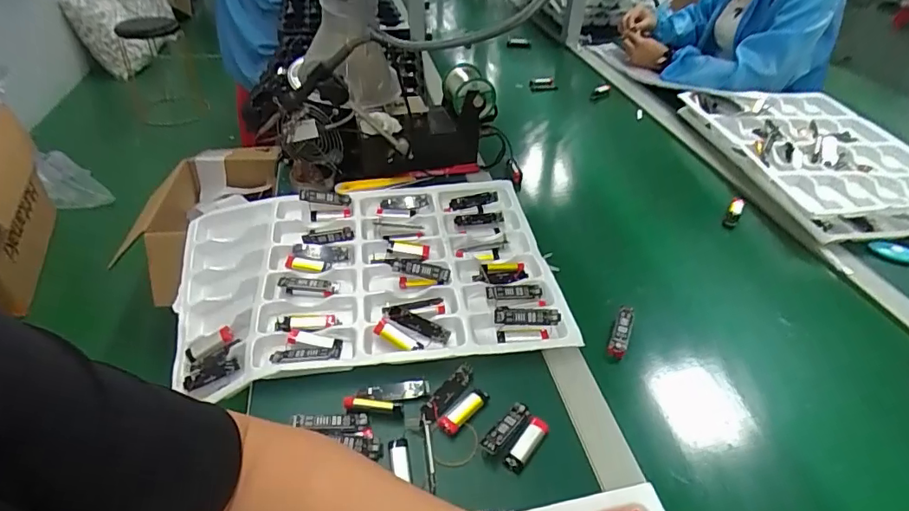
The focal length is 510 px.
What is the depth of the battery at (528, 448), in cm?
45.6
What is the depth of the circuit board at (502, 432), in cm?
46.4
